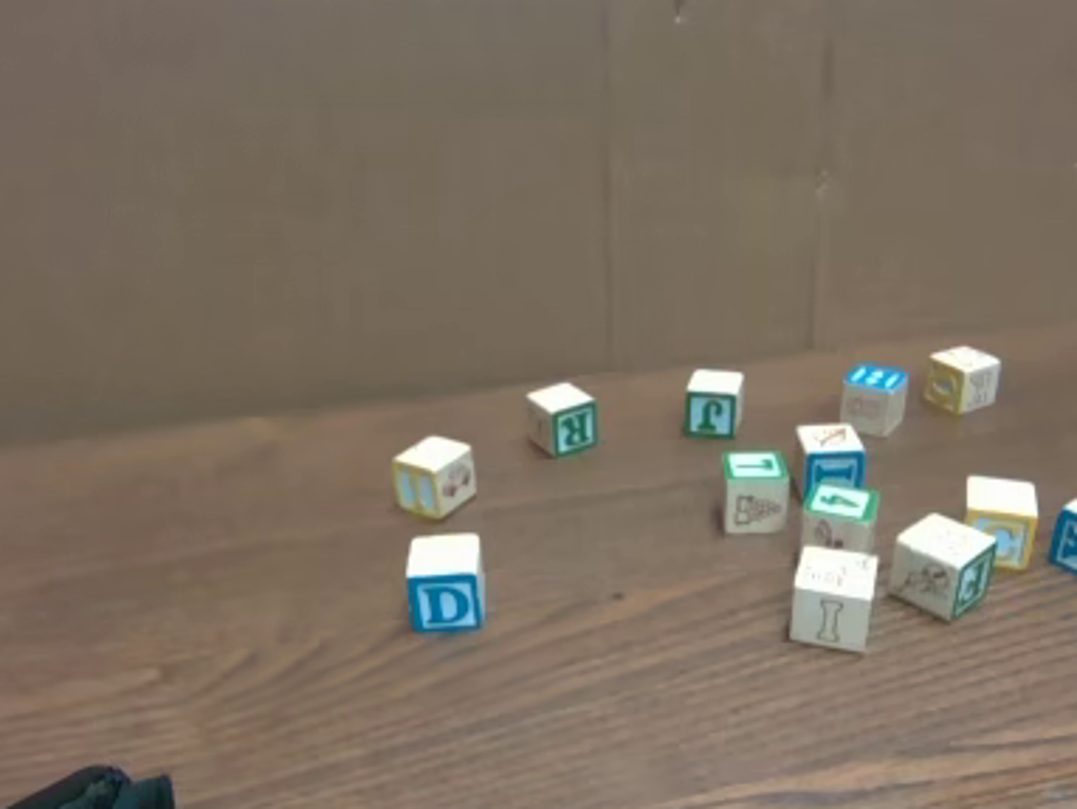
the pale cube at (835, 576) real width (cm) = 3
